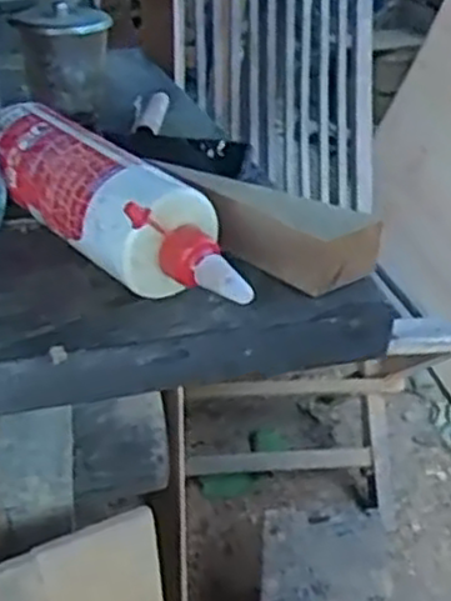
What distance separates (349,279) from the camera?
52.7 centimetres

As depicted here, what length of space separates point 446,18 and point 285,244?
208.6 centimetres

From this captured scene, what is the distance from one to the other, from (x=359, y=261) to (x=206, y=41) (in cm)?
125.5

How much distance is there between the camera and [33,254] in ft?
1.798

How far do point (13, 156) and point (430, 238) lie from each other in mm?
1729

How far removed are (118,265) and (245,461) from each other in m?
1.180

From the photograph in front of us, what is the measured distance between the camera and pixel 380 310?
19.84 inches

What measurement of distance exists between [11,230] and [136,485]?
0.610 metres

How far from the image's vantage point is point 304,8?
157.5cm

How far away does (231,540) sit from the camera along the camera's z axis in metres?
1.575

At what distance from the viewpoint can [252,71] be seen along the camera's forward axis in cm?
157.8

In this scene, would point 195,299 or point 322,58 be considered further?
point 322,58

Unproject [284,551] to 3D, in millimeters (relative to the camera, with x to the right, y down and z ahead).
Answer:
(85, 366, 1298)

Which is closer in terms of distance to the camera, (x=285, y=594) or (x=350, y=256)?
(x=350, y=256)

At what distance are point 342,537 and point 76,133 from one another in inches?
37.40

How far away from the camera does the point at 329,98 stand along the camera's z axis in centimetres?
163.6

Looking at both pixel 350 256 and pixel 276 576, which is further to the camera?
pixel 276 576

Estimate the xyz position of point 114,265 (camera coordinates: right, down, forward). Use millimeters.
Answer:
(-61, -19, 479)

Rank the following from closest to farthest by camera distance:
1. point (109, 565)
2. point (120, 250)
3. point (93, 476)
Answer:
1. point (120, 250)
2. point (109, 565)
3. point (93, 476)

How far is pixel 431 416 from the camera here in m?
1.983

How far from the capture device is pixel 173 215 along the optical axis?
1.569 feet

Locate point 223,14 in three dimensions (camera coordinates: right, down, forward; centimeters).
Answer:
(-0.5, -53.9, 163.0)

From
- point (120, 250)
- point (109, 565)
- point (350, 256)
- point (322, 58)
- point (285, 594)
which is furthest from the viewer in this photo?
point (322, 58)
